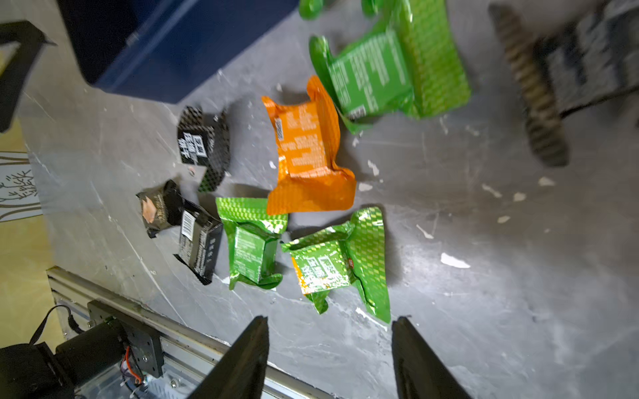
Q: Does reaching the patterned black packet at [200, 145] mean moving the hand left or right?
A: left
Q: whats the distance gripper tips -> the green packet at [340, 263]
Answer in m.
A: about 0.061 metres
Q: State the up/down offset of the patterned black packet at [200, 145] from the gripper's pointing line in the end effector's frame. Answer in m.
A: up by 0.042 metres
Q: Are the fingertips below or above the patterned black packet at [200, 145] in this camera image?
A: below
